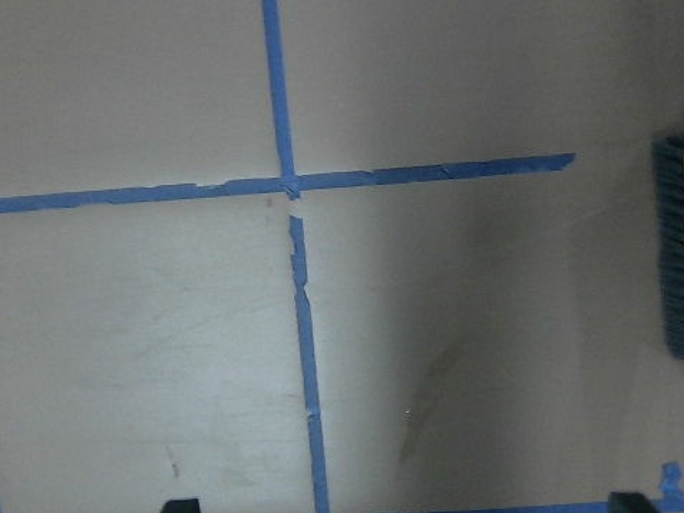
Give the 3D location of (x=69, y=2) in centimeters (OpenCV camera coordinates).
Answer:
(-17.6, -16.5, 43.5)

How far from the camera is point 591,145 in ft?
1.395

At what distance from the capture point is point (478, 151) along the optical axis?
0.430 metres

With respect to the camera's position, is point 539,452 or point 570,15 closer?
point 570,15

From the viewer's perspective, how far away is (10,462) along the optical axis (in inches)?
18.81

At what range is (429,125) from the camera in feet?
1.411

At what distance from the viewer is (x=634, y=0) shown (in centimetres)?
41.2

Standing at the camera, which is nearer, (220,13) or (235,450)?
(220,13)

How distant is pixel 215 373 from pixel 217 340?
2.4 centimetres

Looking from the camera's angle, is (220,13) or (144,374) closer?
(220,13)

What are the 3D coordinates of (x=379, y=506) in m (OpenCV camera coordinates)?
(0.026, 0.177, 0.464)

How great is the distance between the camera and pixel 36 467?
477mm

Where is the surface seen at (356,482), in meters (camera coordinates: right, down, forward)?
(0.010, 0.159, 0.463)

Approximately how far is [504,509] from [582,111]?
10.83 inches

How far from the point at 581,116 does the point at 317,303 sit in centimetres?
21.0

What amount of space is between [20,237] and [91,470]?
0.173m

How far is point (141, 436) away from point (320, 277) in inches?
6.79

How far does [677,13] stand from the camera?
412 mm

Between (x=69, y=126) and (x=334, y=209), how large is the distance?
18.5 centimetres

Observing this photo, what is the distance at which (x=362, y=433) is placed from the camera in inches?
18.04

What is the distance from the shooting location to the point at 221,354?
0.458m
